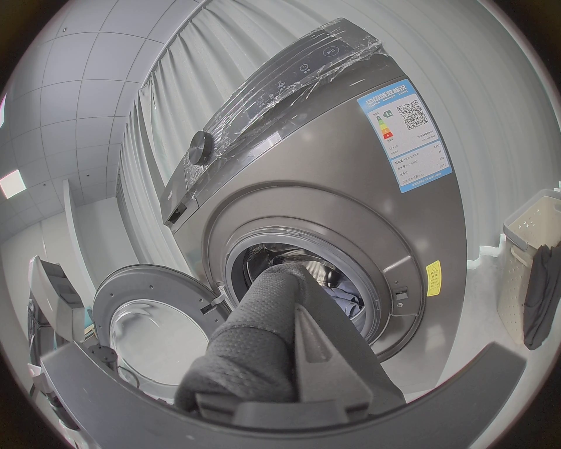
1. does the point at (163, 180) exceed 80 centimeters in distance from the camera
yes
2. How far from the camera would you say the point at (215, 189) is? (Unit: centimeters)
24.3 centimeters
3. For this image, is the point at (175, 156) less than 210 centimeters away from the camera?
yes
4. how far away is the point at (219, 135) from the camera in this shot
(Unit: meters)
0.204 meters
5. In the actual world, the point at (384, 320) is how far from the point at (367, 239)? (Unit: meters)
0.150 meters
